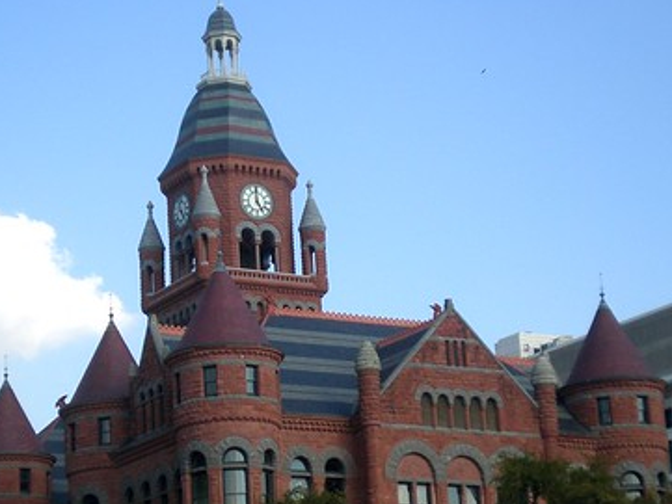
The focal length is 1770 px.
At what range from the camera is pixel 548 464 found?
241 feet

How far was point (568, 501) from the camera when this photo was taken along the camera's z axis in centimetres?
7128

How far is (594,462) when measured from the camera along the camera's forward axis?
7490cm

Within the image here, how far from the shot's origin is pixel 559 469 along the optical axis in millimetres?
73006

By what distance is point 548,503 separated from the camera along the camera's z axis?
73183 millimetres

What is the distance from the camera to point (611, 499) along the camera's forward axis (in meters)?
70.9

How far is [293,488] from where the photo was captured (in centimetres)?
7597

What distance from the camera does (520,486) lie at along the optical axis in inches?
2890

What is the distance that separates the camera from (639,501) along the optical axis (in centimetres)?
7185
